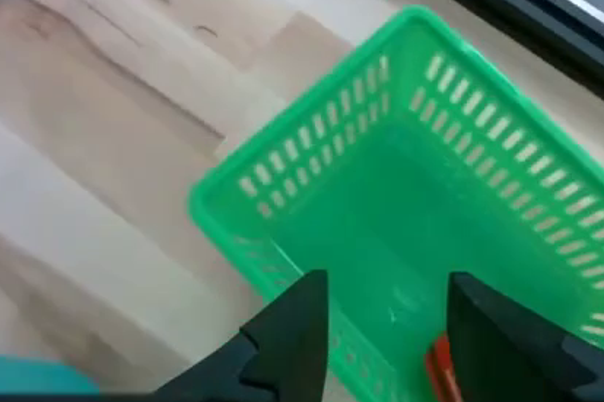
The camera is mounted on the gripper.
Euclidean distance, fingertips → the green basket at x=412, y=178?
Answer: The gap is 112 millimetres.
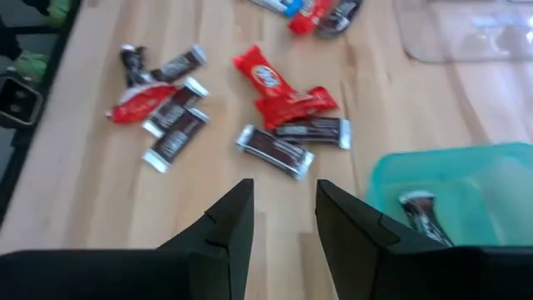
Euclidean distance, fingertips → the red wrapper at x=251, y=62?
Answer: The gap is 235 millimetres.
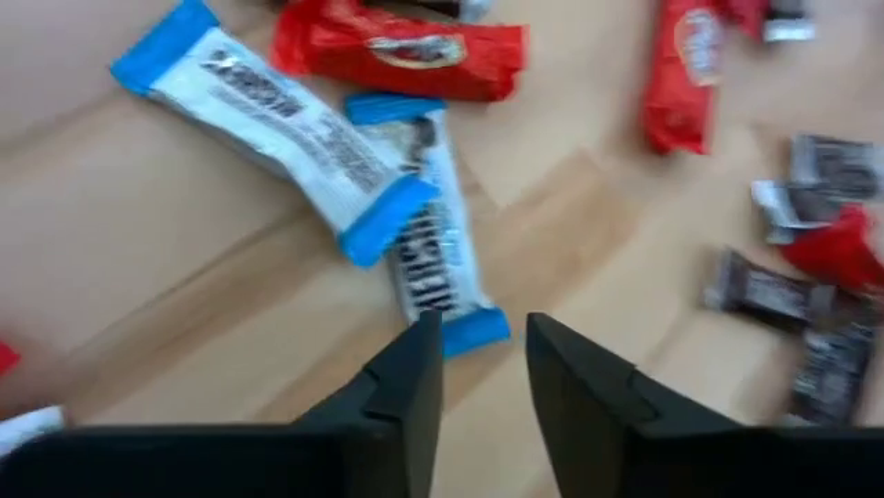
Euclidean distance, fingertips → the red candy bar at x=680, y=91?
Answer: The gap is 143 millimetres.
